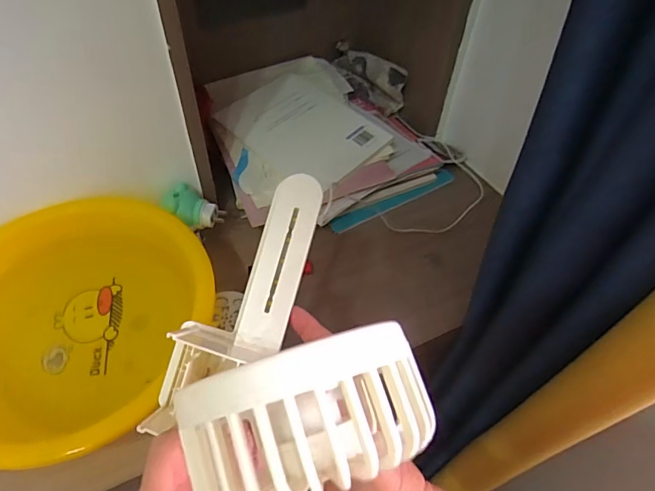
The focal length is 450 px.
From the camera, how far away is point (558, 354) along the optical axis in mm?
441

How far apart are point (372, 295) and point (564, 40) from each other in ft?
0.995

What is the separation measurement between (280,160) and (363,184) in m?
0.120

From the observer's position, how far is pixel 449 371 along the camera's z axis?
0.585 m

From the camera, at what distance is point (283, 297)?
0.329 m

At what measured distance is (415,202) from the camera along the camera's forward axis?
665 millimetres

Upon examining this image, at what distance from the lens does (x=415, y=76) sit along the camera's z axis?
0.712m

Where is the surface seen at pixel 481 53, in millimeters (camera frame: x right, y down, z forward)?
(201, -253, 615)

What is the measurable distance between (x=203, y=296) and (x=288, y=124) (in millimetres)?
326

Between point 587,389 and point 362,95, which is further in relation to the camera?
point 362,95

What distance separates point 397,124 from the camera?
0.755m

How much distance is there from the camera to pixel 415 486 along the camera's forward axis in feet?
0.837

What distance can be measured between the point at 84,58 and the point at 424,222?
20.13 inches

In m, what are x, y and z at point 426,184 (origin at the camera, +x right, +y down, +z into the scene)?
(0.143, -0.090, 0.678)

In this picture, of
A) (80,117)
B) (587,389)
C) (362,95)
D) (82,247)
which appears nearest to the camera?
(587,389)

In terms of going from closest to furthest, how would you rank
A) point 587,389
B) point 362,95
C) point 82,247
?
point 587,389 → point 82,247 → point 362,95

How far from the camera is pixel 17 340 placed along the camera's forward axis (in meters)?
0.445

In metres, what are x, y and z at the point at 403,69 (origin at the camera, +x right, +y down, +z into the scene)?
(0.117, -0.274, 0.712)

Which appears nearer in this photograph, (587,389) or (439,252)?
(587,389)

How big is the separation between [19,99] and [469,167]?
0.625 metres

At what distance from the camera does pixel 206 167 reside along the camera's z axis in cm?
55.3

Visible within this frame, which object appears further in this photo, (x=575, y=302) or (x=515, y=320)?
(x=515, y=320)

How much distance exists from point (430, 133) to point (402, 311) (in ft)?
1.116
